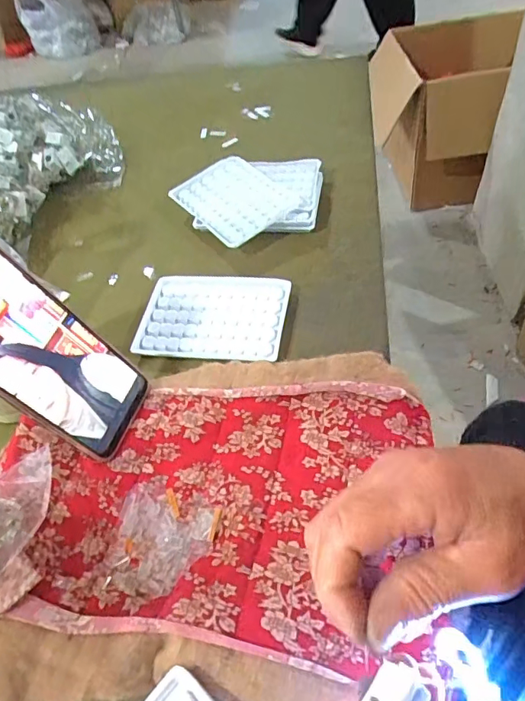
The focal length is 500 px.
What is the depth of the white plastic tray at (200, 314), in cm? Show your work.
Edges: (142, 316), (284, 321)
True span ≈ 12.8 cm
Apparent span = √((284 − 142)² + (321 − 316)²) = 142 px
Distance = focal length × true span ÷ apparent span = 500 × 12.8 ÷ 142 = 45.1 cm
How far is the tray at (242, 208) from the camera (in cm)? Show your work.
Edges: (169, 192), (299, 201)
True span ≈ 14.2 cm
Apparent span = √((299 − 169)² + (201 − 192)²) = 130 px
Distance = focal length × true span ÷ apparent span = 500 × 14.2 ÷ 130 = 54.6 cm
